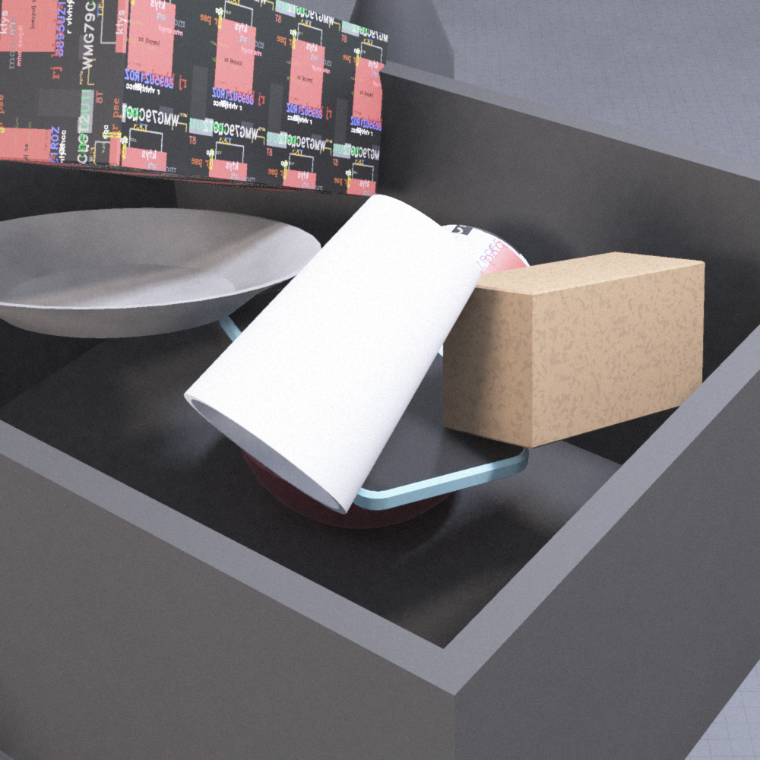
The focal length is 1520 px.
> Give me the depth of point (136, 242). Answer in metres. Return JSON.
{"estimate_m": 0.685}
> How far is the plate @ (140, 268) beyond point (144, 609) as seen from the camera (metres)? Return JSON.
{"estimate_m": 0.203}
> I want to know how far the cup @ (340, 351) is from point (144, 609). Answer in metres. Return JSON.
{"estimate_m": 0.103}
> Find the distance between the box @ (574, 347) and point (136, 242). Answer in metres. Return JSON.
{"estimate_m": 0.237}
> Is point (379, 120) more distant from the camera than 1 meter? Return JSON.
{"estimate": false}
